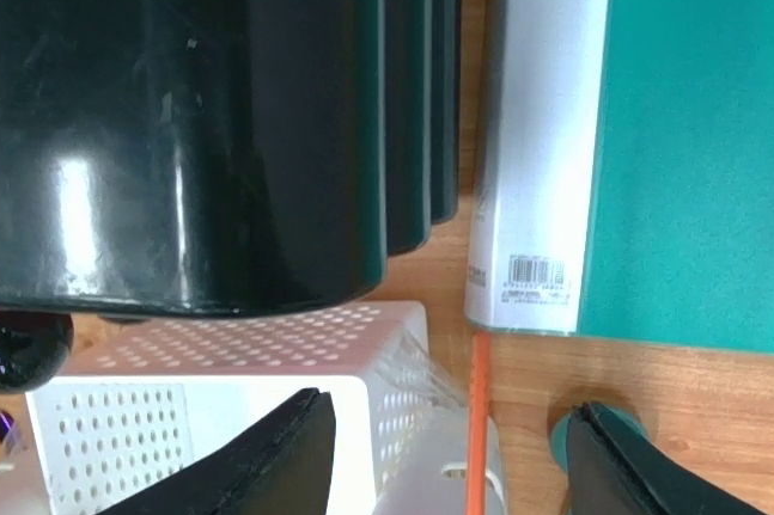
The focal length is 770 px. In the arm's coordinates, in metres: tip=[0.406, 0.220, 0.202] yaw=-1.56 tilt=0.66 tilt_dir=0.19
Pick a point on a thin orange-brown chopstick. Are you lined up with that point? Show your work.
Thin orange-brown chopstick: pixel (474, 477)
Where the gripper would land if it went straight down: (511, 264)
Gap right in the picture ≈ -0.004 m
Gap up in the picture ≈ -0.047 m
Picture right, in the arm's axes = (cos(yaw), sin(yaw)) = (cos(-1.56), sin(-1.56)) = (0.011, -1.000)
Picture up, in the arm's axes = (-sin(yaw), cos(yaw)) = (1.000, 0.011)
Move = gap right * picture right + gap up * picture up = -0.004 * (0.011, -1.000) + (-0.047) * (1.000, 0.011) = (-0.047, 0.003) m
Target = tip + move = (0.406, 0.220) + (-0.047, 0.003) = (0.359, 0.223) m
Distance to move = sqrt((-0.047)^2 + 0.003^2) = 0.047 m
Lined up (within 0.02 m)? 0.047 >= 0.02, so no
